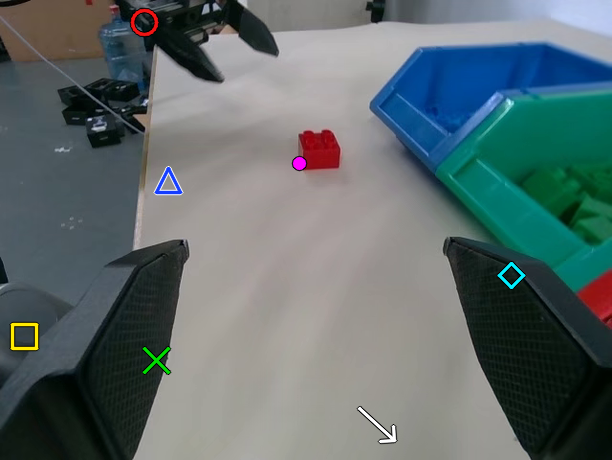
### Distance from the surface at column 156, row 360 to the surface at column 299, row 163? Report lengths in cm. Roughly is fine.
26 cm

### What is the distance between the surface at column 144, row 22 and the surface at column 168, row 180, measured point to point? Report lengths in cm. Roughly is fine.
13 cm

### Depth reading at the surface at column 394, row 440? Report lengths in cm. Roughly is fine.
15 cm

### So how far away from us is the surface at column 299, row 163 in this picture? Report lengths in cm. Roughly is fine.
33 cm

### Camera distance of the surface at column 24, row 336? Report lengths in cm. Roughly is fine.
33 cm

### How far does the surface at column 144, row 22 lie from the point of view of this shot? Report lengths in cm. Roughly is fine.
31 cm

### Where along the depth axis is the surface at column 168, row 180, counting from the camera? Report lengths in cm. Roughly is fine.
30 cm

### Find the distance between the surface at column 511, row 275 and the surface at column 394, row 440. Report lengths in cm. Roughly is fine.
11 cm

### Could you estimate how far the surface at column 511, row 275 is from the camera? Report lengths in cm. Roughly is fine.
7 cm

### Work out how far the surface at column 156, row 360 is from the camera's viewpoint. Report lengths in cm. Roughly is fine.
8 cm

